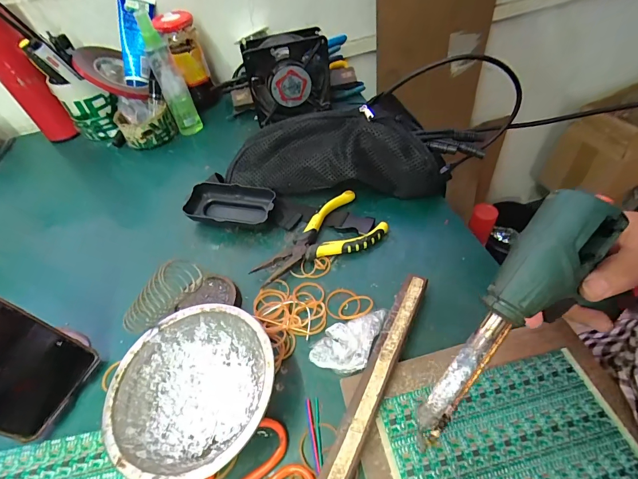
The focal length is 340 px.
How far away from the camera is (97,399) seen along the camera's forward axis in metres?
0.30

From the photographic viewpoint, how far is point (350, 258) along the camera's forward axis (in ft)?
1.20

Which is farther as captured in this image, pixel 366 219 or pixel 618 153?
pixel 618 153

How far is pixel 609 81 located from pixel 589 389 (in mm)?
978

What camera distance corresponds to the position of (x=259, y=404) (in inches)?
9.38

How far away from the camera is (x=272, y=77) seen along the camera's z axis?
0.47 meters

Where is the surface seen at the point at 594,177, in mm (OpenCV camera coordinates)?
(792, -177, 971)

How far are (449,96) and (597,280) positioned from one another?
74.9cm

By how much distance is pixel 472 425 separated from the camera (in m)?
0.25

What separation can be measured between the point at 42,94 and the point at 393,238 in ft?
1.82

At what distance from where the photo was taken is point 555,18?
73.1 cm

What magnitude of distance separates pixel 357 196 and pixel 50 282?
68.9 cm

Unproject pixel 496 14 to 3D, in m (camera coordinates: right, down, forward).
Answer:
(0.347, -0.441, 0.662)

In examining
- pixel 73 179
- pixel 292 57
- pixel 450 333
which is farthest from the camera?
pixel 73 179

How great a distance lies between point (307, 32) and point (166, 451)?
49.6 cm

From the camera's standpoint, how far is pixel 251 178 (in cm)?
41.8

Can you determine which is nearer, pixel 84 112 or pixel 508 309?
pixel 508 309

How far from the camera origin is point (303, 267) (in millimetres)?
360

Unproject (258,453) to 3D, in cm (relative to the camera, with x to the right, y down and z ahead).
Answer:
(-4.7, 16.5, 26.0)

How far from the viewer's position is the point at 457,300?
0.32 m

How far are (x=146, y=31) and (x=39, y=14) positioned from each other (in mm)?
197

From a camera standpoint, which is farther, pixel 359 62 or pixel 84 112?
pixel 359 62

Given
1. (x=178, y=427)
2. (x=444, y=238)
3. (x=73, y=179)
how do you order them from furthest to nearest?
(x=73, y=179), (x=444, y=238), (x=178, y=427)
